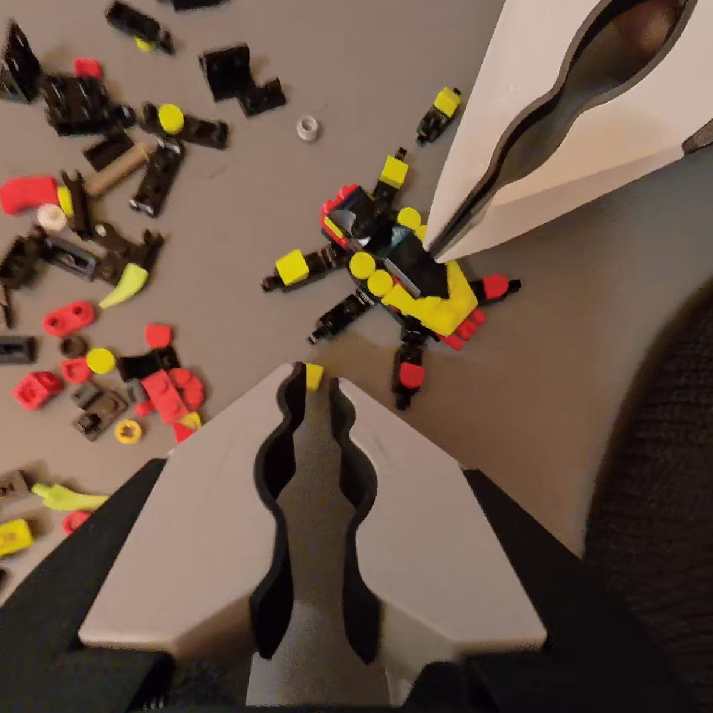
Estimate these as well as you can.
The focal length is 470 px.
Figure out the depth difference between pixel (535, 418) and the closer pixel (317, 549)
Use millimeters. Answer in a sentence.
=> With pixel (317, 549) set to zero depth, pixel (535, 418) sits at 31 mm.
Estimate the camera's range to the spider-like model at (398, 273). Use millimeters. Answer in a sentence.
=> From the lens, the spider-like model at (398, 273) is about 160 mm away.
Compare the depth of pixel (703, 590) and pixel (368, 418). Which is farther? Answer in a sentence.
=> Of pixel (703, 590) and pixel (368, 418), the one with the larger depth is pixel (703, 590).
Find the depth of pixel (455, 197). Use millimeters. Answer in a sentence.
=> The camera is separated from pixel (455, 197) by 148 mm.
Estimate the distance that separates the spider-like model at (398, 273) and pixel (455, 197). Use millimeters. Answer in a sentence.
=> The vector from the spider-like model at (398, 273) to pixel (455, 197) has a length of 27 mm.
